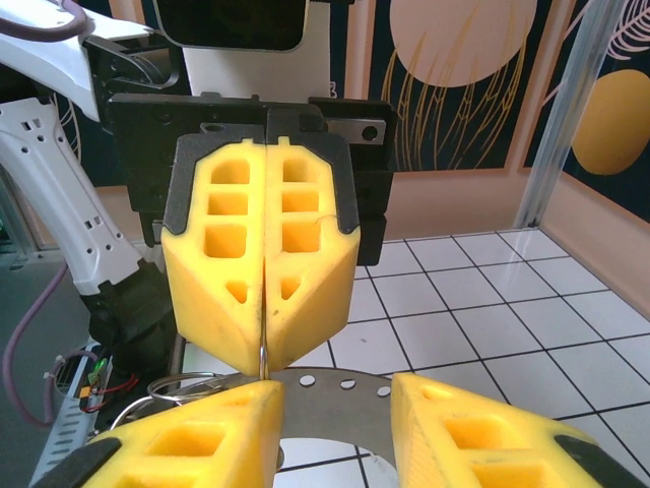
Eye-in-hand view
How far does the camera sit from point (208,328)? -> Approximately 3.9 inches
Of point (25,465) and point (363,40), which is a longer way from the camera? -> Point (363,40)
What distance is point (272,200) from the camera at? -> Approximately 4.2 inches
